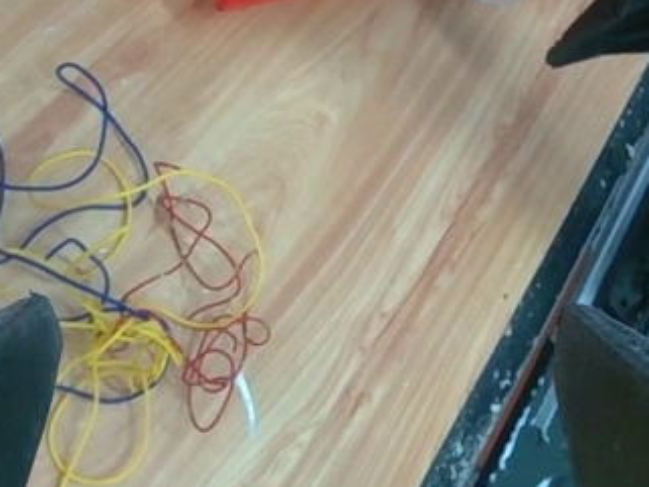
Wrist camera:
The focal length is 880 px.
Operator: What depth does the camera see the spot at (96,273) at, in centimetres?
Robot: 38.7cm
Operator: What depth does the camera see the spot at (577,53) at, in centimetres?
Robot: 45.6cm
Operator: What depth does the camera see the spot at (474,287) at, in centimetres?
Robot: 52.1cm
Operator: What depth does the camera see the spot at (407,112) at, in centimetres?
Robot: 51.5cm
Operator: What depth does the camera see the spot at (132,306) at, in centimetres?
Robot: 39.4cm
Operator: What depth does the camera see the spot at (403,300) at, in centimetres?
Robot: 48.7cm
